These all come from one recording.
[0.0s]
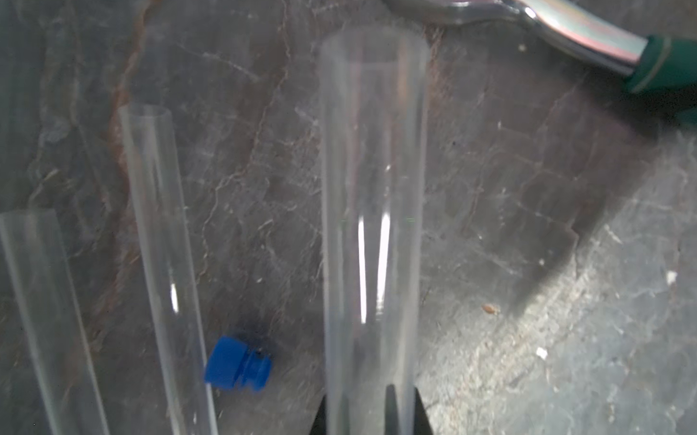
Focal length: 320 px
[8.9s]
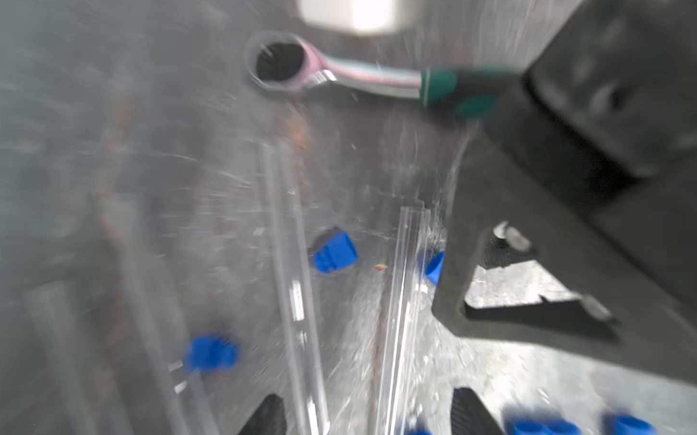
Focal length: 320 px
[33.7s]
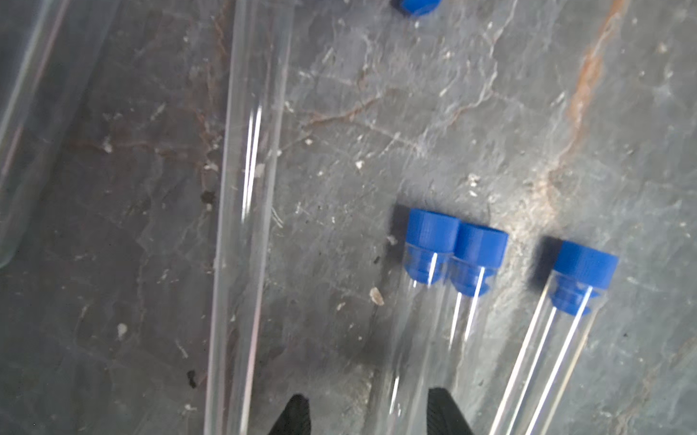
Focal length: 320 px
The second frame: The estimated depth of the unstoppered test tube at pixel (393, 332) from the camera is 0.164 metres.
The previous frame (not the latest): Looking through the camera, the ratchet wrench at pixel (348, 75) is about 0.170 metres away.
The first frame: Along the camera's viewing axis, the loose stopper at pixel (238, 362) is 0.112 metres out.
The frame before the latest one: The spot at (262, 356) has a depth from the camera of 0.168 metres.
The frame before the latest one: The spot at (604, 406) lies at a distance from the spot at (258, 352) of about 0.180 metres.
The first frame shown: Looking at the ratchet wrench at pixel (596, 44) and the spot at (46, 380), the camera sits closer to the ratchet wrench at pixel (596, 44).
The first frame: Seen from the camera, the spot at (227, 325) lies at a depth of 0.124 metres.
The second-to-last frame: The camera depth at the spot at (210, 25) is 0.189 metres.
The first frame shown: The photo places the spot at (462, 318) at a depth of 0.116 metres.
